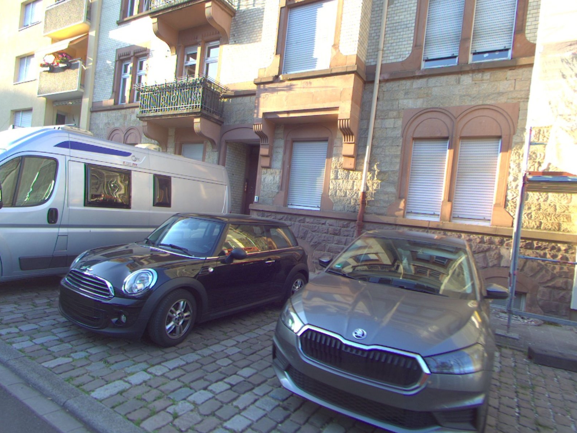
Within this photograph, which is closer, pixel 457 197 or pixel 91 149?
pixel 91 149

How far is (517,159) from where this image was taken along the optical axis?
283 inches

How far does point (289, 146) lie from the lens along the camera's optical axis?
1006cm

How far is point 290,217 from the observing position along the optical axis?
970cm

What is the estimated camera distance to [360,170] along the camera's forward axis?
29.1 ft

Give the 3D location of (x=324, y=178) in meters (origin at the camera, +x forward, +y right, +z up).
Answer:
(9.49, 0.95, 0.97)

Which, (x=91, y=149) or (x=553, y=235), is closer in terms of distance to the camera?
(x=91, y=149)

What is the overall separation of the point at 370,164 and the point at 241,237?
391cm

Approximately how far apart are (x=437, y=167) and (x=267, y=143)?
15.0 ft

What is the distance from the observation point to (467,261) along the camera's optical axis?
3680 mm

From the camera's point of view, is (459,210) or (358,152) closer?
(459,210)

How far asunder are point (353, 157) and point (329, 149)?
2.54 feet

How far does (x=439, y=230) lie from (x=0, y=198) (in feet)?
25.0

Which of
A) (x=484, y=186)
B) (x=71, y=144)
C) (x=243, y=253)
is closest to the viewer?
(x=243, y=253)

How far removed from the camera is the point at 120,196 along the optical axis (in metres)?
6.45

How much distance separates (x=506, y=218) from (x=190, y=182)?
6495 millimetres

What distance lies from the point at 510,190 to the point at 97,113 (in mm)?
15192

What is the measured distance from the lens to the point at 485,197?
7.60m

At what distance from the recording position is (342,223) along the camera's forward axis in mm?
8899

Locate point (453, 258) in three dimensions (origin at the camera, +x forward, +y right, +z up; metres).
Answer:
(3.75, 1.74, -0.43)

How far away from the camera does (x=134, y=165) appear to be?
629 centimetres

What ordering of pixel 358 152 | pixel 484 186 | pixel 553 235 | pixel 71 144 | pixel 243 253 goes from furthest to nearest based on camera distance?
pixel 358 152
pixel 484 186
pixel 553 235
pixel 71 144
pixel 243 253

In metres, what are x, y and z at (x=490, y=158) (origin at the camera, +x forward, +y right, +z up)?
(7.61, 4.30, 1.19)
